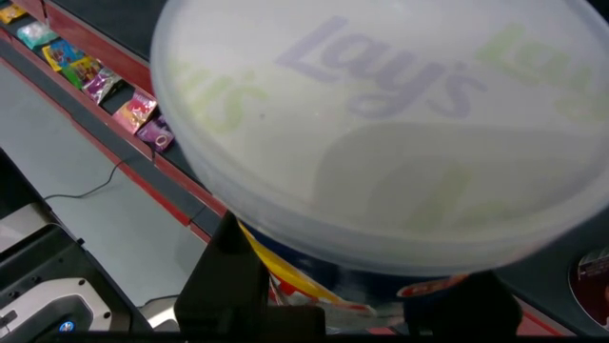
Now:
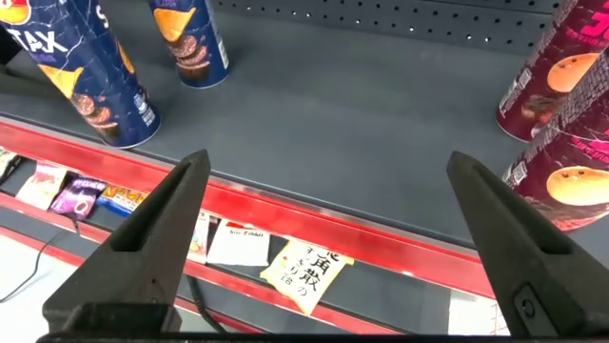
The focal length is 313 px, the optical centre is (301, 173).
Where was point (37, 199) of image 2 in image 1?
[128, 123]
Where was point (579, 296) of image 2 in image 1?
on the gripper
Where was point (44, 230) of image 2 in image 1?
[123, 148]
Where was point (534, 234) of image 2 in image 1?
on the gripper
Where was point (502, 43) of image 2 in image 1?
out of view
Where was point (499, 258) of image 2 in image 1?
on the gripper
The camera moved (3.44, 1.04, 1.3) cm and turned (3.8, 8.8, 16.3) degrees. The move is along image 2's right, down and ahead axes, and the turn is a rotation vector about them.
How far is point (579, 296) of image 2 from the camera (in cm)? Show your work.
In image 1: it moves with the camera, so can't triangulate
Depth by eye ≈ 6.5 cm
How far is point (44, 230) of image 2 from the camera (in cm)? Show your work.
In image 1: (123, 148)
Lens distortion: small
With the camera's turn undone = (123, 148) rotated by (-3.8, -8.8, -16.3) degrees = (56, 231)
Parallax in x = 56 − 44 = 12 px
Pixels from centre = 56 − 301 = -245 px
Depth = (focal length × move right − pixels from centre × move ahead) / parallax = (313 × 3.44 − (-245) × 1.3) / 12 = (1076.72 − (-318.5)) / 12 = 1395.22 / 12 = 116.3 cm
